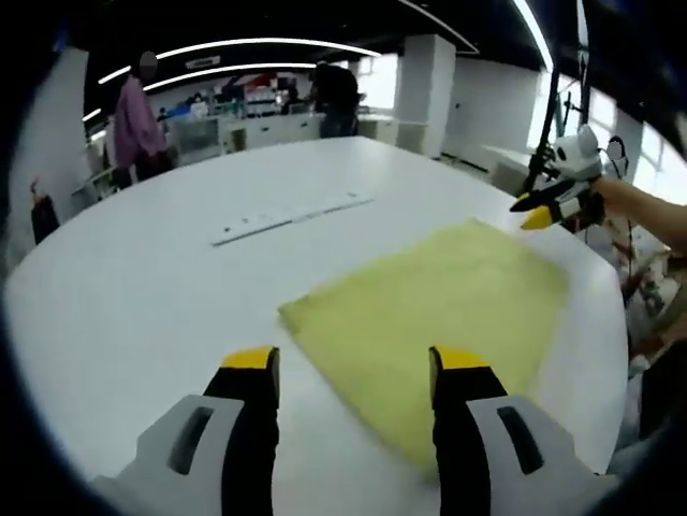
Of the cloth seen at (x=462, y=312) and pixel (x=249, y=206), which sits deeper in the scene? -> pixel (x=249, y=206)
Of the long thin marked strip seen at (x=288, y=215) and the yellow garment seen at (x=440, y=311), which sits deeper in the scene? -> the long thin marked strip
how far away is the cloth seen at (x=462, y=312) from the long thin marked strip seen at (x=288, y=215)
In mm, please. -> 275 mm
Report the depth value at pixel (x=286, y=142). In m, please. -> 1.999 m
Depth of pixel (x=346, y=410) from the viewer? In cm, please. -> 13.2 cm
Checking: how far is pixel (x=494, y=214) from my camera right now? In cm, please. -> 41.8 cm
